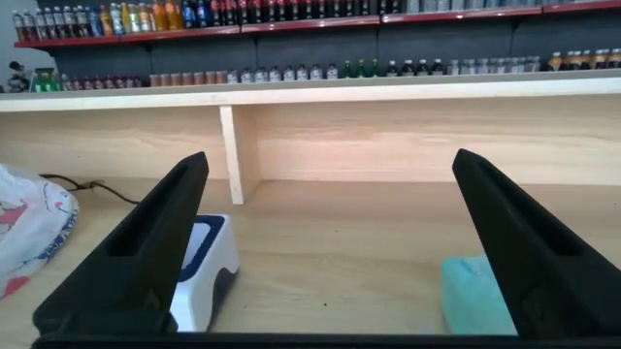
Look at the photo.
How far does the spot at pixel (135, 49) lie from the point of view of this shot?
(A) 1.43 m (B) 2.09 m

B

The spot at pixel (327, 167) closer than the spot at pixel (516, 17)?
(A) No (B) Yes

B

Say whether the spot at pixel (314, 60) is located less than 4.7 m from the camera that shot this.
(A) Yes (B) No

A

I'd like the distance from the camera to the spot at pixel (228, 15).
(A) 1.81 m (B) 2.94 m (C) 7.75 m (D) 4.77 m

A

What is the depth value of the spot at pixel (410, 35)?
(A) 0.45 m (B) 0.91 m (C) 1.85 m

C

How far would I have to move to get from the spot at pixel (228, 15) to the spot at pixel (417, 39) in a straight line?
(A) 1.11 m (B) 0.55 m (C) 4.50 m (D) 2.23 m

A

